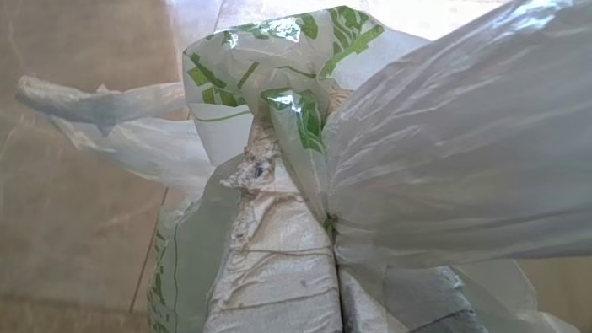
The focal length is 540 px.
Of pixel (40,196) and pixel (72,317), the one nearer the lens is pixel (72,317).
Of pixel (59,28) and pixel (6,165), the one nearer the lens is pixel (6,165).
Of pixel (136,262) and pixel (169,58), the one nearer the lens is pixel (136,262).
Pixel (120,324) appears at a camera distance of 75.8 cm.
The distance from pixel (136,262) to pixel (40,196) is 21.3 cm.
